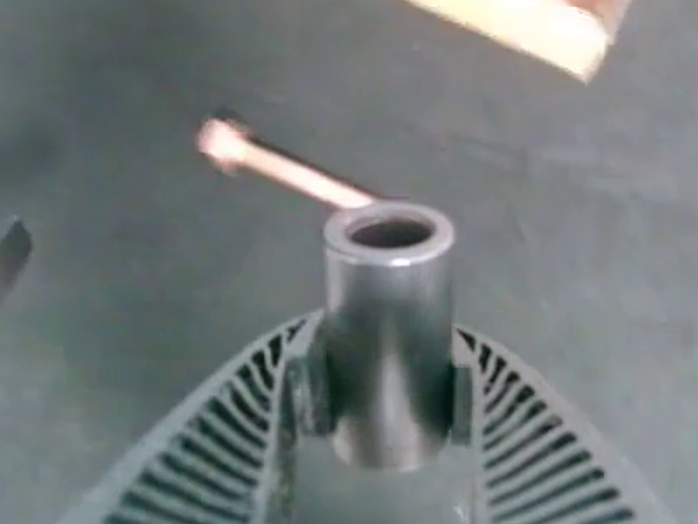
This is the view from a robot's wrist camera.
The actual distance between point (665, 401) and the black sleeve near (388, 318) is close to 0.22 m.
Point (155, 340) and the box near (551, 13) are 0.20 m apart.
The depth of the box near (551, 13) is 0.27 m.
Comparing the bolt near (278, 165) with the black sleeve near (388, 318), the nearer to the camera is the black sleeve.
Judging by eye, point (155, 340) is 0.33 m from the camera.
Relative to the camera, point (665, 401) sits at a depth of 0.30 m.
As the crow flies, the bolt near (278, 165) to point (547, 360) is 0.13 m.
